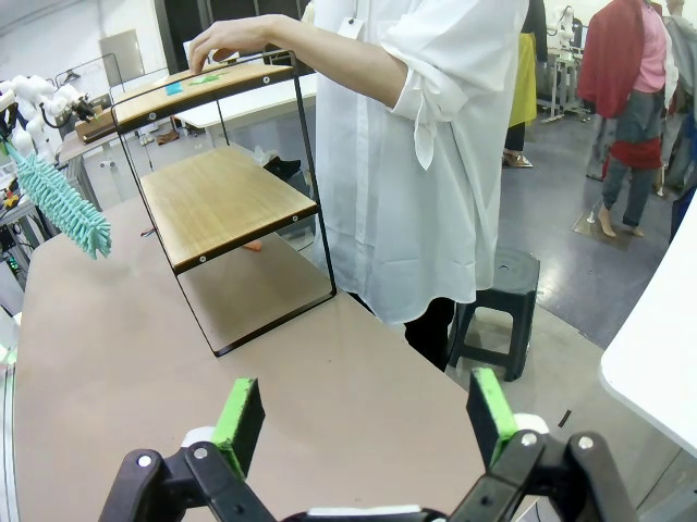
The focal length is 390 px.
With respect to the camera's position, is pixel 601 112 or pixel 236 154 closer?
pixel 236 154

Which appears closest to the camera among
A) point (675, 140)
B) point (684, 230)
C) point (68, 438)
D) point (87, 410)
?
point (68, 438)

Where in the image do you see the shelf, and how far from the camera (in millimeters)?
[219,196], 572 millimeters

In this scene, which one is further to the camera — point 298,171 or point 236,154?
point 298,171

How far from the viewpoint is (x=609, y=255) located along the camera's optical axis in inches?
75.02

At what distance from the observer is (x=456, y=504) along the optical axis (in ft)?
1.102

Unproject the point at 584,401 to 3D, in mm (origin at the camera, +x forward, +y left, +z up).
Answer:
(1249, -894, -501)

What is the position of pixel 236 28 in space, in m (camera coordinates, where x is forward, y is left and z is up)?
(0.427, 0.145, 0.313)

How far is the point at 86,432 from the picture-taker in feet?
1.410

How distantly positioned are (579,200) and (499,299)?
5.498 ft

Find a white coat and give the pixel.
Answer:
[414, 163]

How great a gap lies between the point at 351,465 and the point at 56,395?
1.582ft

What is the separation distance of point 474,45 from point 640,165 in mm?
2040

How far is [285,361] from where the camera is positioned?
20.23 inches

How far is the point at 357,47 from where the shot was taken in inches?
16.97

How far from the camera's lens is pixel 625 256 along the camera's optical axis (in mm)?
1879

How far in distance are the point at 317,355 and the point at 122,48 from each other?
265.95 inches

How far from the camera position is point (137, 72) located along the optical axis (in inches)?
207.42

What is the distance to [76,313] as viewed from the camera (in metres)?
0.642

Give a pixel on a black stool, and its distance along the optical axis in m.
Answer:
(496, 306), 1.311 m
